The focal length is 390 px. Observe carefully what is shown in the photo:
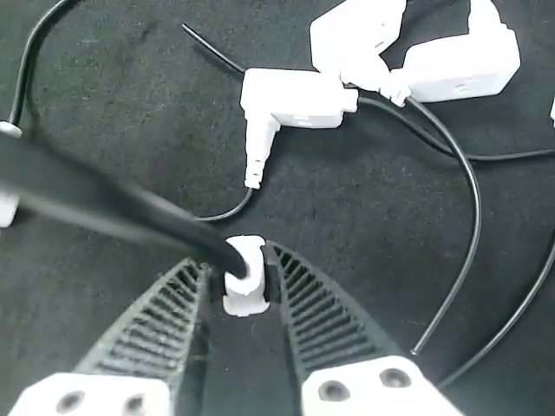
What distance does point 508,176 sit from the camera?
19.4 cm

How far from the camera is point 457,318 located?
181mm

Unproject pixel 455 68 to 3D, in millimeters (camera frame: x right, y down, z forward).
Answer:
(86, -63, 187)

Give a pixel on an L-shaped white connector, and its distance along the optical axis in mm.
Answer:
(295, 99), 192 mm

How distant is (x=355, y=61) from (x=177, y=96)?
103mm

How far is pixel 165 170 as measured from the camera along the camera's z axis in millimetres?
219

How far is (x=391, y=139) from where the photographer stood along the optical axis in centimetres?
20.6

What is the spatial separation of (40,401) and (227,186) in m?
0.149

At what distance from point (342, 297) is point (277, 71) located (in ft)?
0.431

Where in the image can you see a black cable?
(105, 204)

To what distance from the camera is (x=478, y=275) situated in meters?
0.185

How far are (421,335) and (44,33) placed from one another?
0.283m

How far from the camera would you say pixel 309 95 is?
0.628 ft

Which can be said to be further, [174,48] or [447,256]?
[174,48]

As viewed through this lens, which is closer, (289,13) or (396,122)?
(396,122)

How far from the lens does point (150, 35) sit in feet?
0.797

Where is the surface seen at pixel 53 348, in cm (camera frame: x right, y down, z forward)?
(-11.3, 7.6, 20.3)

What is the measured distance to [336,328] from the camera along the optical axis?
9.1 cm

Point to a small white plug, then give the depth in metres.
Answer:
(253, 289), 0.117 metres
